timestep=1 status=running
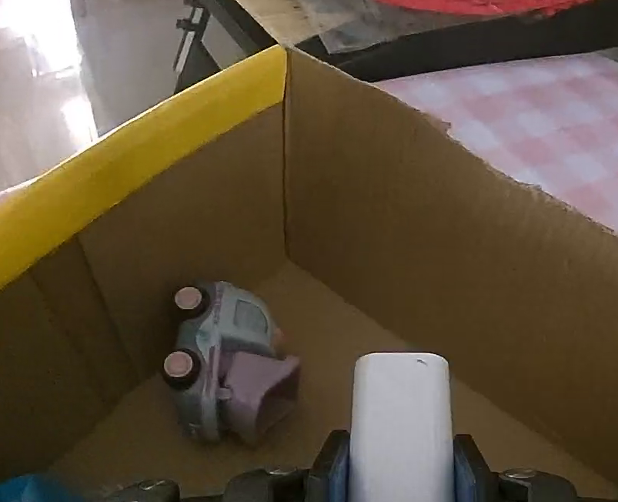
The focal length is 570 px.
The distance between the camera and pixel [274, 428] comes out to 8.9 inches.
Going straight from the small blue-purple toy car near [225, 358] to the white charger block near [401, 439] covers 3.9 inches.
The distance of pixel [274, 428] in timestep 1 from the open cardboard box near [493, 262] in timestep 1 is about 4.3 inches.
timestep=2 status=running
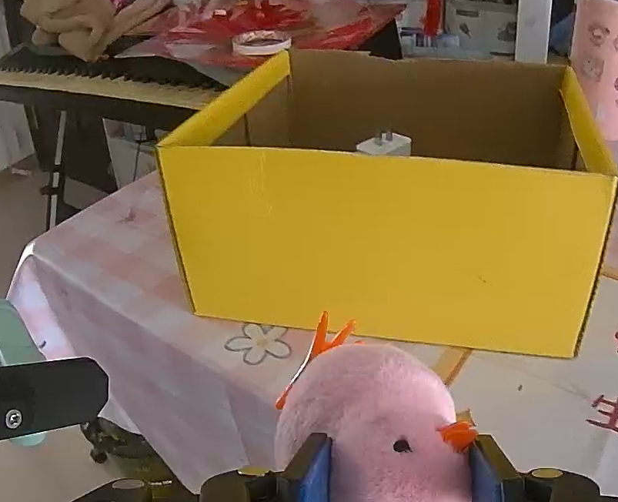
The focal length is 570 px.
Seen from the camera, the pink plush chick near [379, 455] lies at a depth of 5.1 inches.
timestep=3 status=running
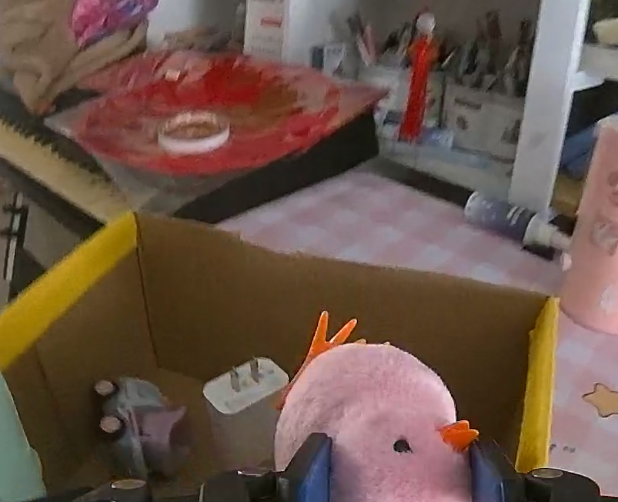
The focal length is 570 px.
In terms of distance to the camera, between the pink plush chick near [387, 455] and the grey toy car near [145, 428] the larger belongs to the grey toy car.
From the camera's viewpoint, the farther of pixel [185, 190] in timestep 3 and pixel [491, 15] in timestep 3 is pixel [491, 15] in timestep 3.
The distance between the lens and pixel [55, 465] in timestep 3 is 11.0 inches.
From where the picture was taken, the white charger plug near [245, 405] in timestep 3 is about 11.1 inches away.
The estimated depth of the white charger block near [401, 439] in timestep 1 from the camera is 4.7 inches.
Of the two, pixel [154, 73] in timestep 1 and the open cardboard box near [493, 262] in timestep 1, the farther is pixel [154, 73] in timestep 1.
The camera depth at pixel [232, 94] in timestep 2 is 14.8 inches.
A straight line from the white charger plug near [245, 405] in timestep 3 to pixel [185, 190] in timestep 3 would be 11.5 inches long.
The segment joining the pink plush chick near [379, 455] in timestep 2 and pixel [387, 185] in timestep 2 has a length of 6.6 inches.
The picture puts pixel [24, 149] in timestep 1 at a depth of 63.8 inches.
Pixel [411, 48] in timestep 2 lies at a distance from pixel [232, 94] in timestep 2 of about 22.6 inches.
